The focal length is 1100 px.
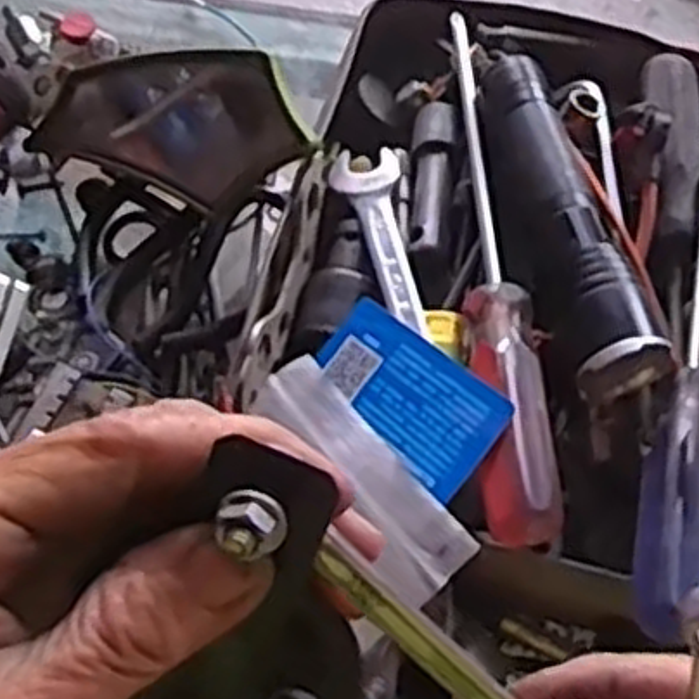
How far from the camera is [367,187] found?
0.457m

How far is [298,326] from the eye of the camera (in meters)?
0.438

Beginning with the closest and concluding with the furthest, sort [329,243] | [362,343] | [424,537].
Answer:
1. [424,537]
2. [362,343]
3. [329,243]

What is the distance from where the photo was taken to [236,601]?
8.40 inches

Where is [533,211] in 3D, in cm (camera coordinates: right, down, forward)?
(6.8, -5.1, 40.6)

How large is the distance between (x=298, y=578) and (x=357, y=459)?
117 millimetres

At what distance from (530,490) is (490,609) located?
1.93 inches

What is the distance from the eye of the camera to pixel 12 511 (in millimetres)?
211

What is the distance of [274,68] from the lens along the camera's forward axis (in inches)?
17.34

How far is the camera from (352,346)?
0.411 m

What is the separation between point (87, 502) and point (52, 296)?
29.8 cm

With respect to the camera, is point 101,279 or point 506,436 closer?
point 506,436

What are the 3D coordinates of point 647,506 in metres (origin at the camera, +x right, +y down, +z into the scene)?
(0.096, 0.050, 0.347)

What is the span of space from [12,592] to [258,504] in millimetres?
55

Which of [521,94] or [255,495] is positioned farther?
[521,94]

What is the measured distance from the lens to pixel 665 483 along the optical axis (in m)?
0.344

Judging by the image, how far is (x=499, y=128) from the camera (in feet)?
1.424

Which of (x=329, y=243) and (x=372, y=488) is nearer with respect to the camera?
(x=372, y=488)

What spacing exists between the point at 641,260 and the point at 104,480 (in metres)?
0.271

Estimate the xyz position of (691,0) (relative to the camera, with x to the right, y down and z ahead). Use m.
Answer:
(0.601, -0.614, 1.915)

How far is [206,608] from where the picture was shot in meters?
0.211

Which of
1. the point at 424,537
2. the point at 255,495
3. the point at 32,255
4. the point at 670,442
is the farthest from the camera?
the point at 32,255

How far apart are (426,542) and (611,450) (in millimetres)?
111
